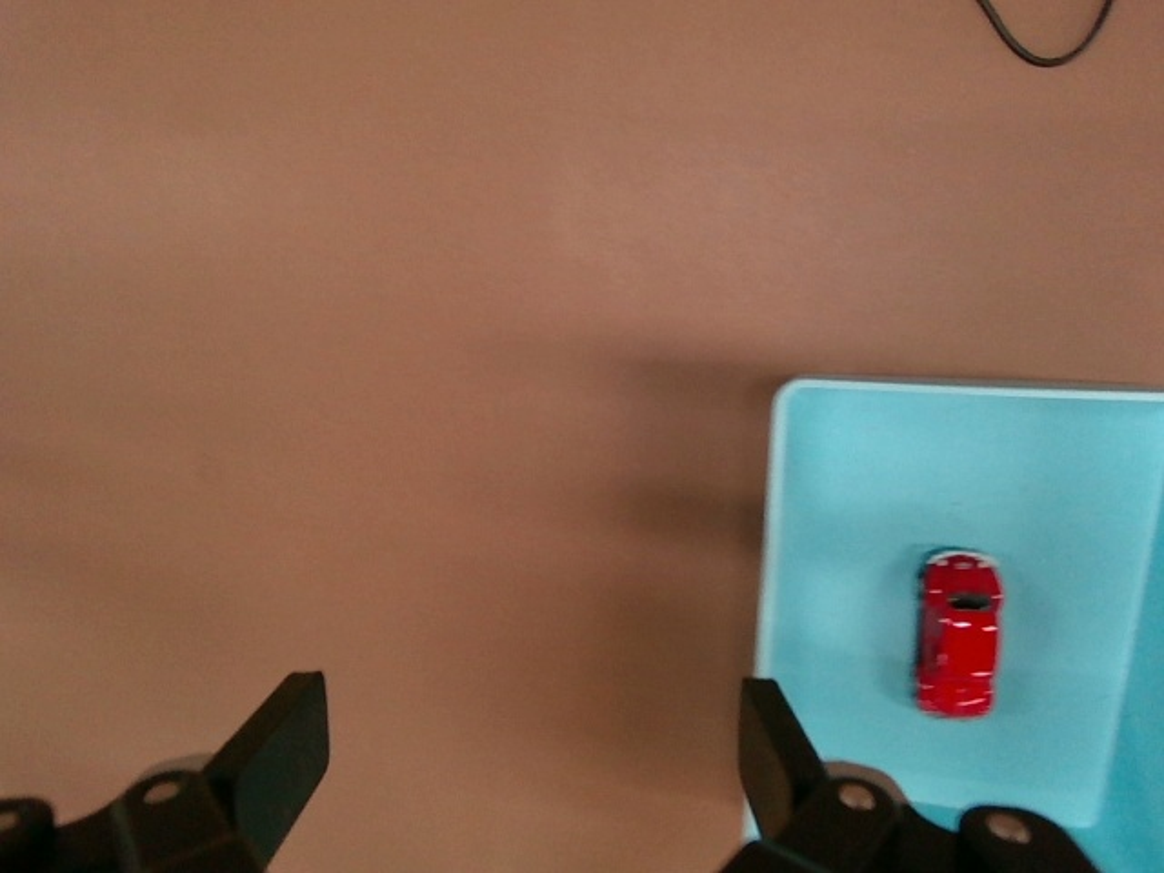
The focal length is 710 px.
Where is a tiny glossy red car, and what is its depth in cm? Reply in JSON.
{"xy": [959, 635], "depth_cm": 42.4}
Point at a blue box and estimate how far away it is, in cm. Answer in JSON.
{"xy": [892, 471], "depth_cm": 44.8}
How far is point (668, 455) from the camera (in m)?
0.481
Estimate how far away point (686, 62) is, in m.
0.425
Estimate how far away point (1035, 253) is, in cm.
40.4
